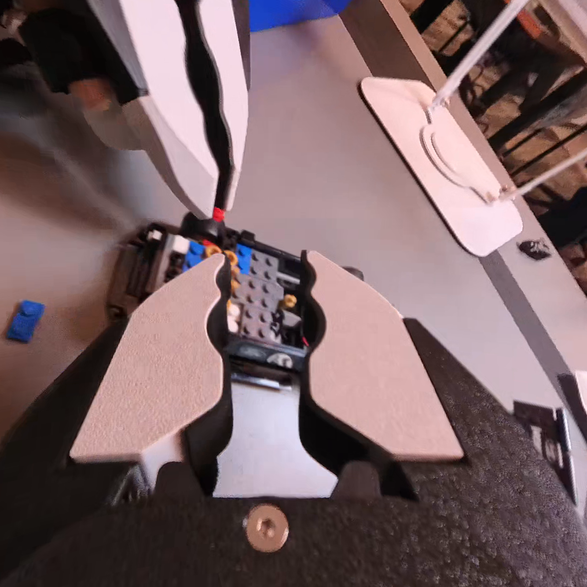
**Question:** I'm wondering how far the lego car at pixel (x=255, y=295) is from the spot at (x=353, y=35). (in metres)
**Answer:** From the spot at (x=353, y=35) to the lego car at pixel (x=255, y=295) it is 0.410m.

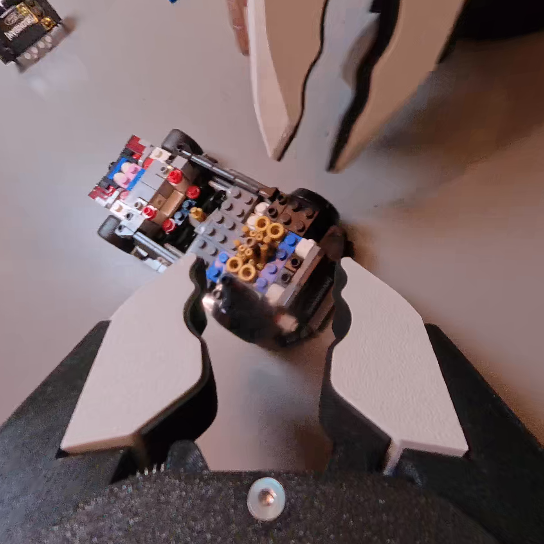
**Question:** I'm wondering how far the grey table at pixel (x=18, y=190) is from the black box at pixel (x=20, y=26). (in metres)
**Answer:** From the black box at pixel (x=20, y=26) to the grey table at pixel (x=18, y=190) it is 0.153m.

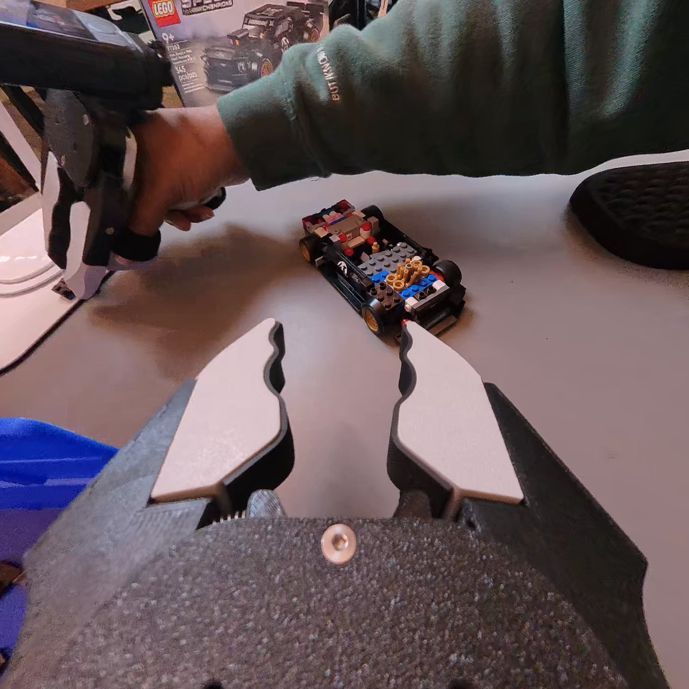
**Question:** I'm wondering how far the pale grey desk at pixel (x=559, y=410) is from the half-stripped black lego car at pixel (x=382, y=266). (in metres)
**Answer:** From the half-stripped black lego car at pixel (x=382, y=266) to the pale grey desk at pixel (x=559, y=410) it is 0.150m.

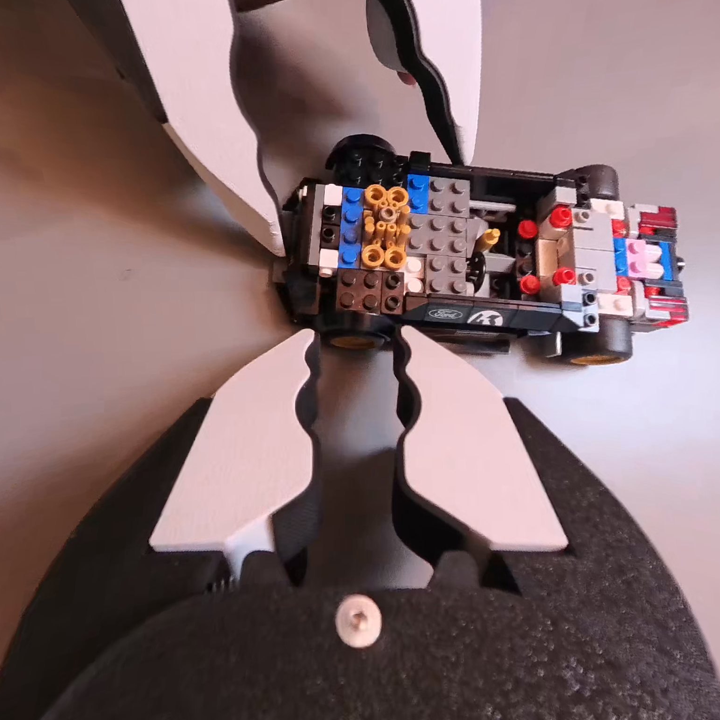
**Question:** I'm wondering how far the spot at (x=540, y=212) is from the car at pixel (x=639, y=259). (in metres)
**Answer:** From the car at pixel (x=639, y=259) to the spot at (x=540, y=212) it is 0.042m.

